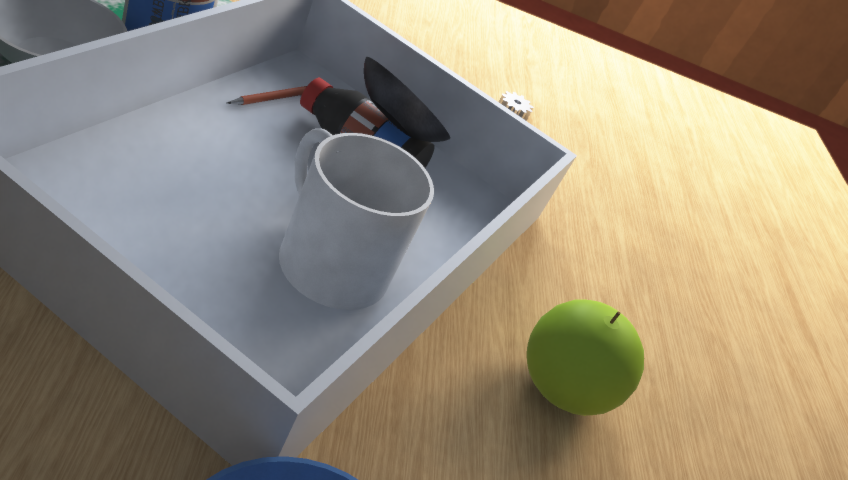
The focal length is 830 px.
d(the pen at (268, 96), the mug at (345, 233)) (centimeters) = 24.4
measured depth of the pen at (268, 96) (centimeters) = 73.4
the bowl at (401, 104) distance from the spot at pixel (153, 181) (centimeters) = 19.3
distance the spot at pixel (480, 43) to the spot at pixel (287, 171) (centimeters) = 41.3
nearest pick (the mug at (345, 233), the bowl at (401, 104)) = mug
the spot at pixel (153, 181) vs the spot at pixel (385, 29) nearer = spot at pixel (153, 181)
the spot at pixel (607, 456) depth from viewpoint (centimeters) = 58.5
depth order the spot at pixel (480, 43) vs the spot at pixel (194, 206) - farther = spot at pixel (480, 43)
